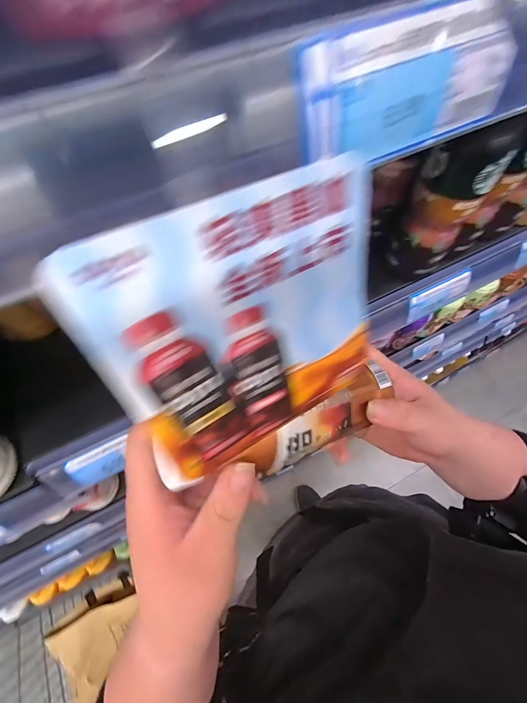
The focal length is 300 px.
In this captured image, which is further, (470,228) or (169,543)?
(470,228)

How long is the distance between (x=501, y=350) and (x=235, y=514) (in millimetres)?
2040

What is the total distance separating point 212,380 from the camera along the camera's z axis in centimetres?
9.3

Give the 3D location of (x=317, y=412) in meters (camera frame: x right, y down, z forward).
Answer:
(0.035, 0.040, 0.198)

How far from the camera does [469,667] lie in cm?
19.0

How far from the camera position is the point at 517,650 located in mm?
188

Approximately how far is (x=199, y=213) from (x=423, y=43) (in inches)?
3.75

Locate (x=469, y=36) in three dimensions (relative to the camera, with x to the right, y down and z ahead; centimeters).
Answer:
(6.7, -10.3, 9.9)

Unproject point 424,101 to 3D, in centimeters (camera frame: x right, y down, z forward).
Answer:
(5.6, -8.7, 10.6)

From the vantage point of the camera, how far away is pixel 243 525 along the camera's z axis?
1.22m

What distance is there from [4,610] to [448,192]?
58.85 inches

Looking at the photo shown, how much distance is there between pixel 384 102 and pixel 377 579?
34.4 cm

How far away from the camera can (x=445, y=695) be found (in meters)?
0.18

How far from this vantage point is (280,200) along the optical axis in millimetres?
75

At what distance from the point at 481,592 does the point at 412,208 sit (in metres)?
0.30

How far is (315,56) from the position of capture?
0.09 m

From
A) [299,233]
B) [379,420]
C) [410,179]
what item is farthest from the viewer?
[410,179]

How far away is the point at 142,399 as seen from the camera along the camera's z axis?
85mm

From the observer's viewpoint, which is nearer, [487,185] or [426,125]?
[426,125]

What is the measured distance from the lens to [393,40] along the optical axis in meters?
0.09

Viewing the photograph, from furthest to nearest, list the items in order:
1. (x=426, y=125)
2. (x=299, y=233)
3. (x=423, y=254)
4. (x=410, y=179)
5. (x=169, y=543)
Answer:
(x=423, y=254), (x=410, y=179), (x=169, y=543), (x=426, y=125), (x=299, y=233)

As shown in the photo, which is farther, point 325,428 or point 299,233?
point 325,428

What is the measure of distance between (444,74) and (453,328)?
2.934 feet
